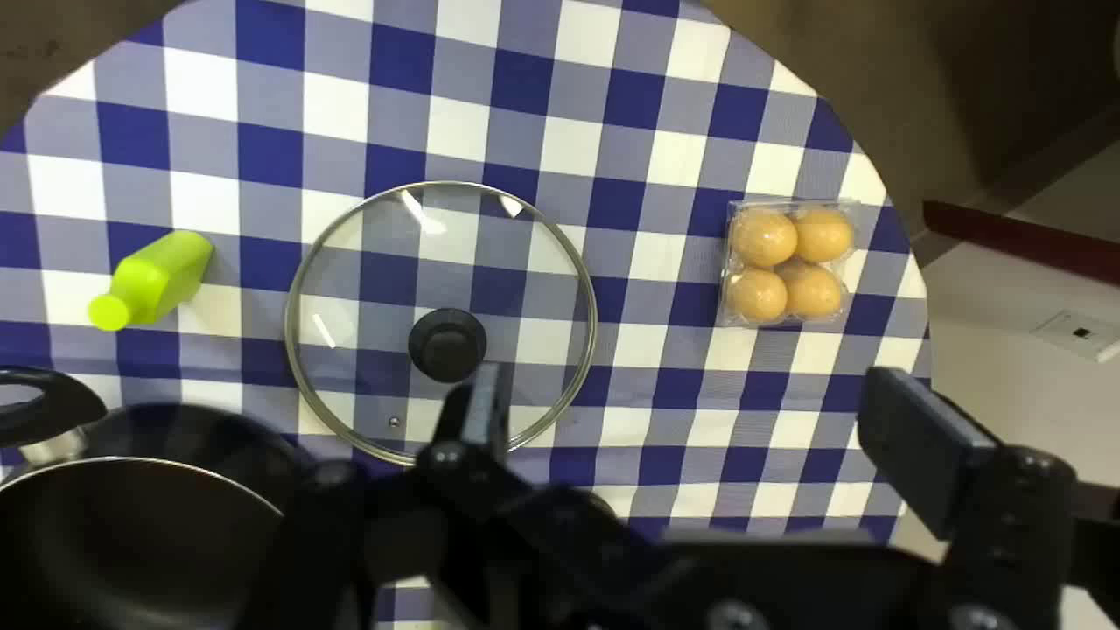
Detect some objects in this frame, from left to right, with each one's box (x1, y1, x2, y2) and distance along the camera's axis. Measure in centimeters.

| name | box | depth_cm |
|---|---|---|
| black pot | [0, 368, 311, 630] | 54.3 |
| green plastic bottle | [88, 230, 214, 332] | 39.3 |
| glass pot lid | [284, 181, 598, 465] | 50.7 |
| clear plastic egg carton | [717, 200, 858, 327] | 48.8 |
| brown egg | [728, 268, 788, 323] | 49.0 |
| brown egg | [731, 208, 797, 267] | 47.7 |
| brown egg | [778, 262, 845, 320] | 49.9 |
| brown egg | [794, 206, 854, 262] | 48.3 |
| white wall socket | [1032, 311, 1120, 363] | 97.6 |

